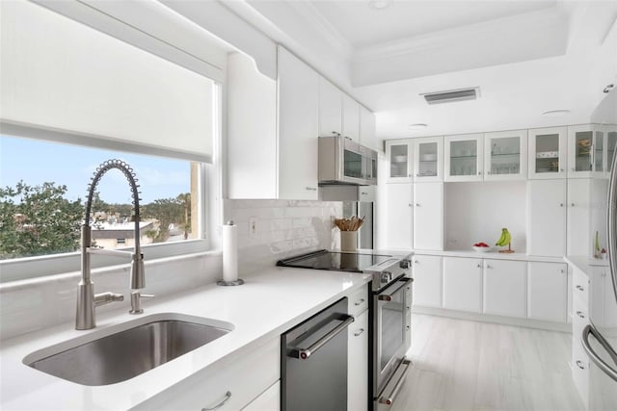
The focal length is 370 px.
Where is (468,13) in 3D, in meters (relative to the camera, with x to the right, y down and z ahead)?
(0.94, -1.14, 2.19)

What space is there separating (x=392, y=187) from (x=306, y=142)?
262cm

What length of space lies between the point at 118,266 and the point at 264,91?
3.87ft

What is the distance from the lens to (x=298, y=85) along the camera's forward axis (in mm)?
2238

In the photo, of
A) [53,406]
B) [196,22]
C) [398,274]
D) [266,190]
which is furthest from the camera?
[398,274]

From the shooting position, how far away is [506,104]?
312 cm

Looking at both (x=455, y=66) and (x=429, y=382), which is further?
(x=429, y=382)

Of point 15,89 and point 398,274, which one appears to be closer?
point 15,89

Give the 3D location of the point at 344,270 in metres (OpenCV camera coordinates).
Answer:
(0.22, 0.41, 2.30)

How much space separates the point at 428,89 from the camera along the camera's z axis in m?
2.71

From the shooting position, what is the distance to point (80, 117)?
141cm

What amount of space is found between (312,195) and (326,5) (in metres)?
1.14

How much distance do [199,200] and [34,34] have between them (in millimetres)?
1044

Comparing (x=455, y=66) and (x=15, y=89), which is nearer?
(x=15, y=89)

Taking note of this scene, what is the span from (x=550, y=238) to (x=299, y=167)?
324 cm

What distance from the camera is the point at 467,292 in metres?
4.26

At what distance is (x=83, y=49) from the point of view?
142 centimetres

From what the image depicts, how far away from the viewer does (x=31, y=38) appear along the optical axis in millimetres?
1258

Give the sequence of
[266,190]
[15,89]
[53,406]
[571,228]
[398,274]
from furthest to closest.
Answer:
[571,228]
[398,274]
[266,190]
[15,89]
[53,406]

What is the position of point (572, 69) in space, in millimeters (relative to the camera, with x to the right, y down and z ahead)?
(1654, -853, 2322)

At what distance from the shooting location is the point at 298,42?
6.91ft

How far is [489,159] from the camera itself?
4.30 metres

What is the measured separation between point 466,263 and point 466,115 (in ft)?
5.74
